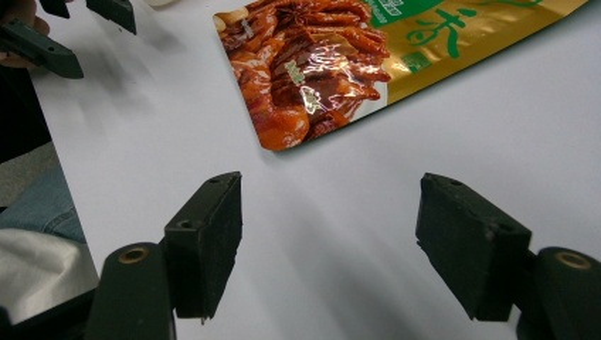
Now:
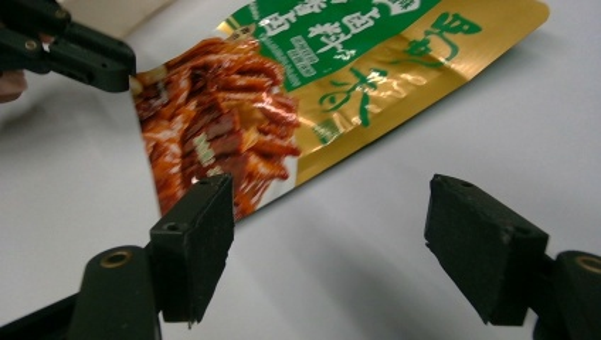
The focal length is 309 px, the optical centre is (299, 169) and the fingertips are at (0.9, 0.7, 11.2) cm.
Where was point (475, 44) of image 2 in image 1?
out of view
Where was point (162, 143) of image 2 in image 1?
[250, 70]
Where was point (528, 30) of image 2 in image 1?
out of view
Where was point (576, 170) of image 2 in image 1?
out of view
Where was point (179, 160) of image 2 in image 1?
[268, 83]
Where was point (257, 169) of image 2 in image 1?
[348, 90]
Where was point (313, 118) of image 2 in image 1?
[402, 50]
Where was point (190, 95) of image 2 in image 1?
[277, 29]
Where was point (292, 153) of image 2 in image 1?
[382, 79]
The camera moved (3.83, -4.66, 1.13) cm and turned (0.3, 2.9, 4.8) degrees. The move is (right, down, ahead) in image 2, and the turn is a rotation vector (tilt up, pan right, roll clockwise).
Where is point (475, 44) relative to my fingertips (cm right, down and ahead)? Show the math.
In image 1: out of view, so can't triangulate
Depth by eye ≈ 17.6 cm
Right of the camera = (x − centre x) × depth ÷ focal length = (475 − 299) × 17.6 ÷ 309 = 10.0 cm
Down from the camera = (y − centre y) × depth ÷ focal length = (44 − 169) × 17.6 ÷ 309 = -7.1 cm
Offset = (right, down, depth) − fingertips = (10.0, -7.1, 17.6) − (0.9, 0.7, 11.2) = (9.1, -7.8, 6.4) cm
Between the fingers? no
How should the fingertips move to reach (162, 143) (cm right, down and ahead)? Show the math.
In image 1: (250, 70)
Lens distortion: small
Without the rotation = (250, 70) rotated by (-0.3, -2.9, -4.8) degrees = (226, 76)
Shift in y = 76 − 143 = -67 px
Pixels from centre = 76 − 169 = -93 px
Depth = (focal length × move down − pixels from centre × move ahead) ÷ shift = (309 × (-4.66) − (-93) × 1.13) ÷ (-67) = (-1439.94 − (-105.09)) ÷ (-67) = -1334.85 ÷ (-67) = 19.9 cm
Right of the camera = (x − centre x) × depth ÷ focal length = (162 − 299) × 19.9 ÷ 309 = -8.8 cm
Down from the camera = (y − centre y) × depth ÷ focal length = (143 − 169) × 19.9 ÷ 309 = -1.7 cm
Offset = (right, down, depth) − fingertips = (-8.8, -1.7, 19.9) − (0.9, 0.7, 11.2) = (-9.7, -2.4, 8.7) cm
Between the fingers? no
